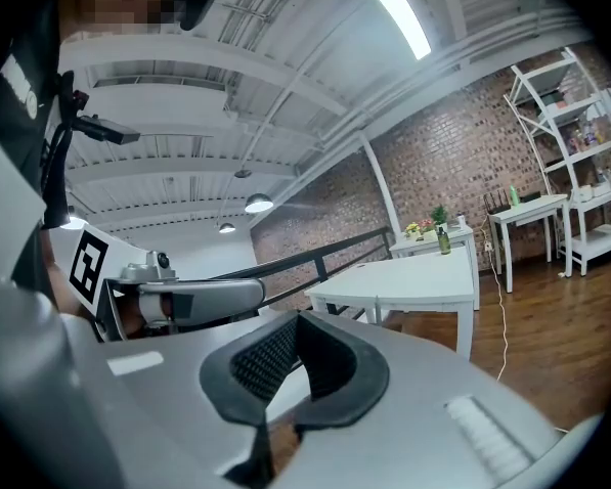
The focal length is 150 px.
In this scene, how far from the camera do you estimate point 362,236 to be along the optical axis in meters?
1.667

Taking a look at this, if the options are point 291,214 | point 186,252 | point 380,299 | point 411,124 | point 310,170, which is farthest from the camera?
point 186,252

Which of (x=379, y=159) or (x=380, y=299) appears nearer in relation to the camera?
(x=380, y=299)

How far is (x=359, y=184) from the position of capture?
7.931 ft

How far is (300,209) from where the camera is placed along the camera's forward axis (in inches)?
145.16

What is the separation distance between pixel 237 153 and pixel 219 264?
4239mm

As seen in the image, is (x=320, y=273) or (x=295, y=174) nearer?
(x=320, y=273)

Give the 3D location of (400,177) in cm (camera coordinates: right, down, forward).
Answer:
(136.2, -94.1, 190.3)

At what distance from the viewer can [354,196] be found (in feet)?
8.339

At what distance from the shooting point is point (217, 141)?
195.5 cm

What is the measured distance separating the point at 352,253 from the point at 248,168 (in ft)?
8.525

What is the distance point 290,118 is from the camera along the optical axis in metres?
1.907

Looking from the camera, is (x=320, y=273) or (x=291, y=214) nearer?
(x=320, y=273)

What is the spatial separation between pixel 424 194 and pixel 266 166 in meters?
2.885

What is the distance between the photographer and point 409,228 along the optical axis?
4.894ft

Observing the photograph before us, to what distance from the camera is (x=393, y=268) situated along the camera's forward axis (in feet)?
2.554

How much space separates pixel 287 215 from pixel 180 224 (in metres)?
3.949

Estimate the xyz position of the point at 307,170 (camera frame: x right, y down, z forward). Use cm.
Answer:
(5.5, -166.3, 324.6)

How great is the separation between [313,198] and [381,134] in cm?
181.0

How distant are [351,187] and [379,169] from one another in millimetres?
634

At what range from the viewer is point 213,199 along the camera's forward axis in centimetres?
392.2

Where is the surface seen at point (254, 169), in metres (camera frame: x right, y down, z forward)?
(-1.020, -1.509, 2.803)

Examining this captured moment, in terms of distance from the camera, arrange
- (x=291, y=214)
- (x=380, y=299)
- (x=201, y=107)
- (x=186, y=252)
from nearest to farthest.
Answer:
1. (x=380, y=299)
2. (x=201, y=107)
3. (x=291, y=214)
4. (x=186, y=252)
